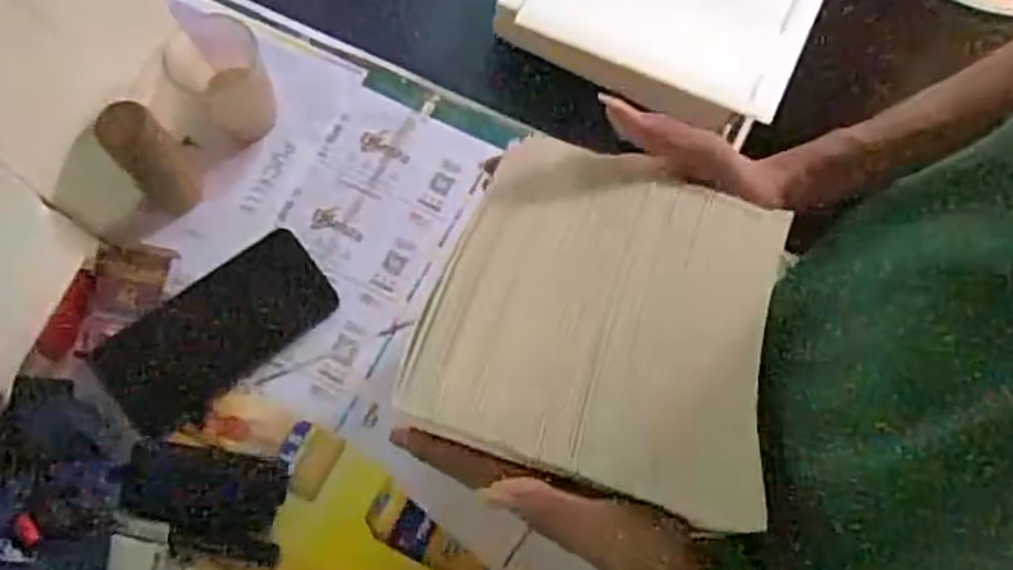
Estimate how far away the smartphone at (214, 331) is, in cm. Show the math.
Edge pixels: (113, 400), (319, 266)
Real size across the line of sight: about 18.6 cm
Apparent size = sqrt((319 - 113)^2 + (400 - 266)^2) = 246 px
Focal length: about 860 px
Distance = focal length * real size / apparent size = 860 * 18.6 / 246 = 65.0 cm
